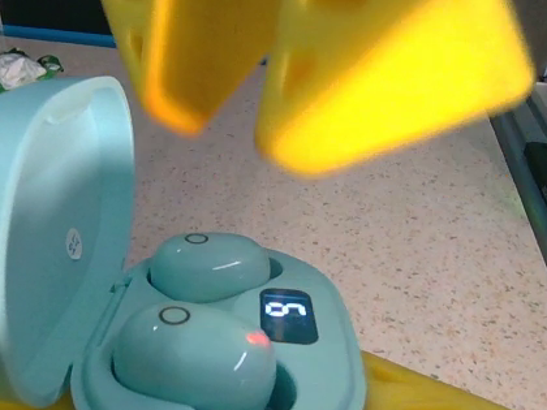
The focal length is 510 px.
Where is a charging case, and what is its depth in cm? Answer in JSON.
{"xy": [29, 292], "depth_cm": 6.8}
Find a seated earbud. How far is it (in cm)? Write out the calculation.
Pixel: (197, 357)
Edge pixels: (122, 329), (273, 386)
Apparent size = √((273 − 122)² + (386 − 329)²) = 161 px
Actual size ≈ 2.0 cm
Distance from the camera = focal length × actual size ÷ apparent size = 510 × 2.0 ÷ 161 = 6.3 cm
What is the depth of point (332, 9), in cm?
6.6
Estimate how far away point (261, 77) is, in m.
0.617
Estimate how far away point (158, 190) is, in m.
0.405
